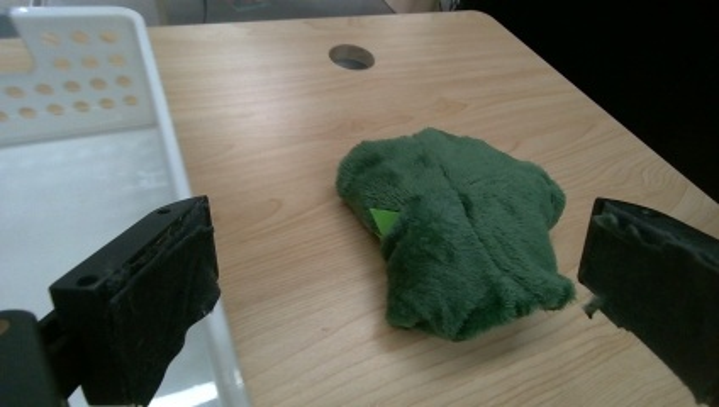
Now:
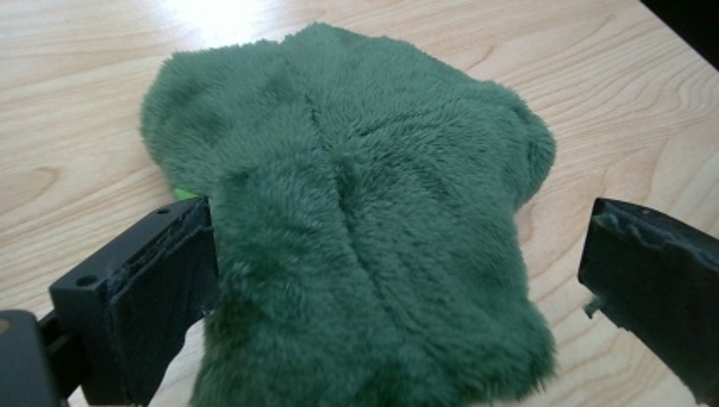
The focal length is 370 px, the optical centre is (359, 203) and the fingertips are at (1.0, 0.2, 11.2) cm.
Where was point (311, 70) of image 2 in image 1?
[438, 152]
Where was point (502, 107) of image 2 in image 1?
[536, 174]
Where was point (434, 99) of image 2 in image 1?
[503, 168]
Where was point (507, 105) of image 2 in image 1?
[538, 174]
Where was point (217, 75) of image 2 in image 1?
[389, 152]
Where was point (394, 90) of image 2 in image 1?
[482, 163]
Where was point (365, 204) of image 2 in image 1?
[478, 214]
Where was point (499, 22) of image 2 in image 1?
[520, 127]
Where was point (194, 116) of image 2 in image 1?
[380, 172]
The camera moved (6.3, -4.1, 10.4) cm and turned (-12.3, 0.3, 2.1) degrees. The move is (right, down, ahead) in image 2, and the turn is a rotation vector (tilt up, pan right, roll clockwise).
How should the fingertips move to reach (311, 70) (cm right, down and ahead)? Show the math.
Match in image 1: (438, 152)
Lens distortion: small
With the camera's turn undone = (438, 152) rotated by (12.3, -0.3, -2.1) degrees = (437, 64)
Disparity in x = 437 - 311 = 126 px
Pixels from centre = 437 - 359 = 78 px
Depth = (focal length · move right - pixels from centre · move ahead) / disparity = (370 · 6.3 - 78 · 10.4) / 126 = (2331 - 811.2) / 126 = 1519.8 / 126 = 12.1 cm
Right of the camera = (x - centre x) · depth / focal length = (311 - 359) · 12.1 / 370 = -1.6 cm
Down from the camera = (y - centre y) · depth / focal length = (70 - 203) · 12.1 / 370 = -4.3 cm
From the fingertips = (right, down, depth) - fingertips = (-1.6, -4.3, 12.1) - (1.0, 0.2, 11.2) = (-2.6, -4.5, 0.9) cm
Is that point where the fingertips would close? no
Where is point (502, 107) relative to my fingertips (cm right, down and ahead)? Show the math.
Match in image 1: (536, 174)
Lens distortion: small
With the camera's turn undone = (536, 174) rotated by (12.3, -0.3, -2.1) degrees = (538, 85)
Disparity in x = 538 - 502 = 36 px
Pixels from centre = 538 - 359 = 179 px
Depth = (focal length · move right - pixels from centre · move ahead) / disparity = (370 · 6.3 - 179 · 10.4) / 36 = (2331 - 1861.6) / 36 = 469.4 / 36 = 13.0 cm
Right of the camera = (x - centre x) · depth / focal length = (502 - 359) · 13.0 / 370 = 5.0 cm
Down from the camera = (y - centre y) · depth / focal length = (107 - 203) · 13.0 / 370 = -3.4 cm
From the fingertips = (right, down, depth) - fingertips = (5.0, -3.4, 13.0) - (1.0, 0.2, 11.2) = (4.0, -3.6, 1.8) cm
Is that point where the fingertips would close? no
